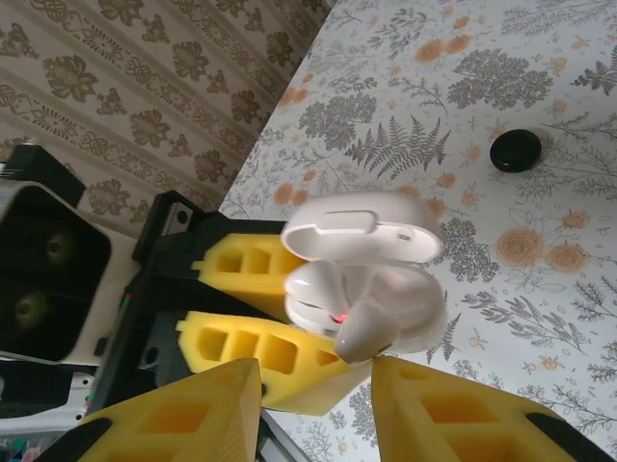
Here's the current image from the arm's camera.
**Question:** The black disc at (516,152) to the lid at (362,226), how far?
[a] 37.0 cm
[b] 61.9 cm
**Answer:** a

**Question:** Which is further off, the lid at (362,226) or the black disc at (516,152)?
[a] the black disc
[b] the lid
**Answer:** a

**Question:** Could you figure out which of pixel (416,40) and the table at (540,58) is farther away?
[a] pixel (416,40)
[b] the table at (540,58)
**Answer:** a

